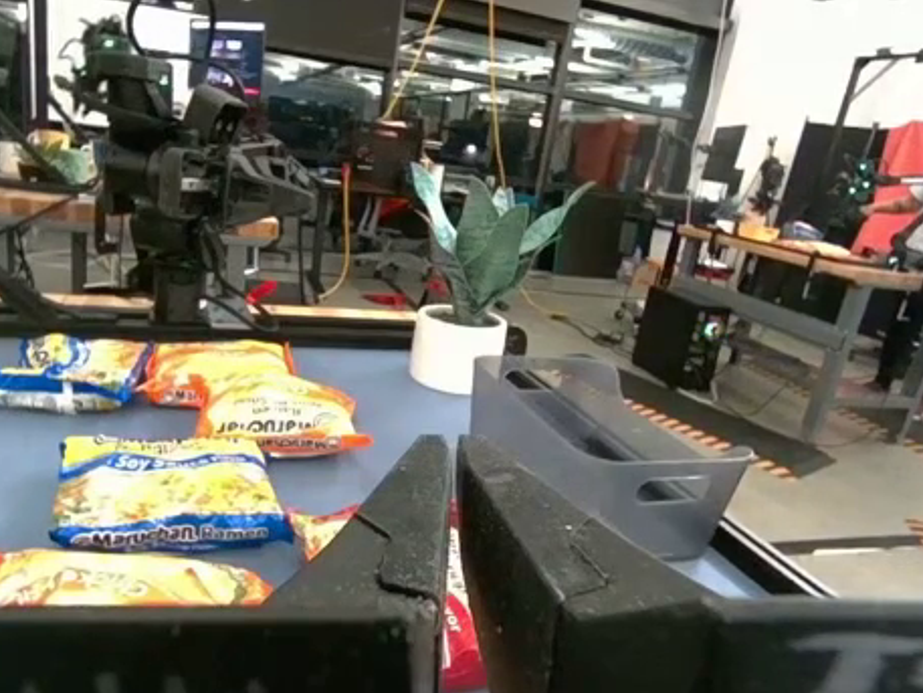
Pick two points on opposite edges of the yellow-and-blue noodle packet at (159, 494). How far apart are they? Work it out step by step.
True size ≈ 12.2 cm
Edges: (58, 493), (276, 497)
Apparent size = √((276 − 58)² + (497 − 493)²) = 218 px
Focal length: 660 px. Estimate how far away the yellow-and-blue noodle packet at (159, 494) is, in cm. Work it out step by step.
Distance from the camera = focal length × true size / apparent size = 660 × 12.2 / 218 = 36.9 cm
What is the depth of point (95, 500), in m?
0.370
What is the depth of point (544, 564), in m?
0.065
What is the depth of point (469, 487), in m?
0.089
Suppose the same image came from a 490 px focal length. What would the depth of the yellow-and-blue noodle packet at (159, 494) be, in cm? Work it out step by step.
Distance from the camera = focal length × true size / apparent size = 490 × 12.2 / 218 = 27.4 cm
